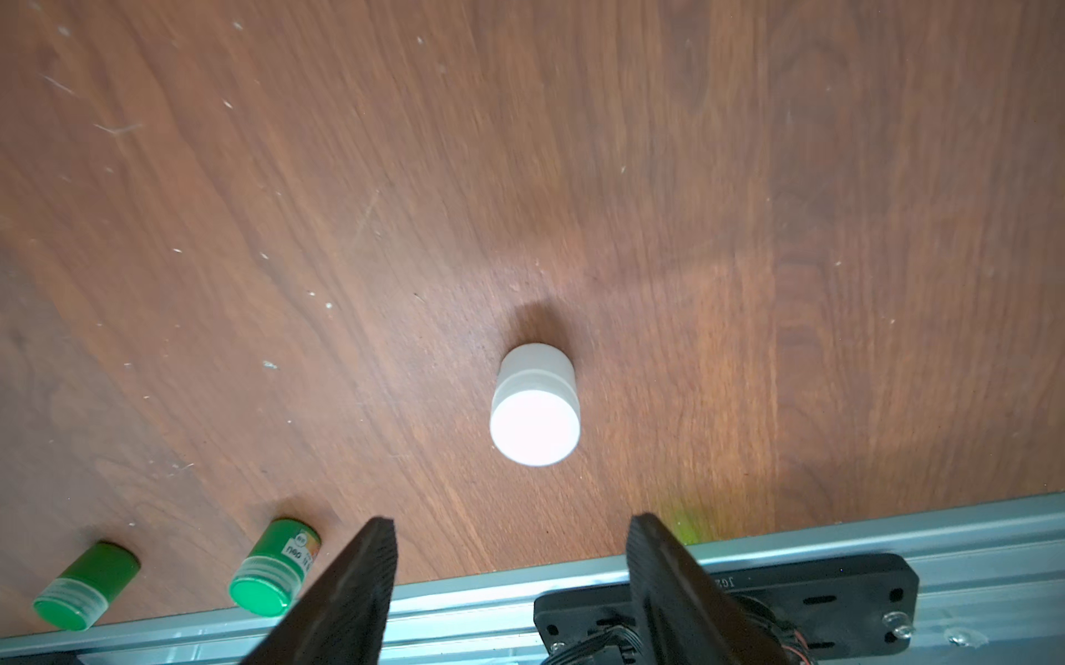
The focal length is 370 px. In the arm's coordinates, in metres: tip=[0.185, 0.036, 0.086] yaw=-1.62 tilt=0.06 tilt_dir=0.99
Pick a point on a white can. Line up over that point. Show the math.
White can: at (536, 415)
Where the gripper would land: (527, 429)
Offset right in the image ≈ 0.003 m
Offset up in the image ≈ 0.005 m
Image right, in the arm's axes = (cos(yaw), sin(yaw)) = (cos(-1.62), sin(-1.62)) = (-0.049, -0.999)
Image up, in the arm's axes = (-sin(yaw), cos(yaw)) = (0.999, -0.049)
Move = offset right · image right + offset up · image up = 0.003 · (-0.049, -0.999) + 0.005 · (0.999, -0.049) = (0.005, -0.003) m
Goal = tip + move = (0.185, 0.036) + (0.005, -0.003) = (0.190, 0.033) m
Distance to move = √(0.005² + (-0.003)²) = 0.006 m
Already lined up (within 0.02 m)? 0.006 < 0.02, so yes
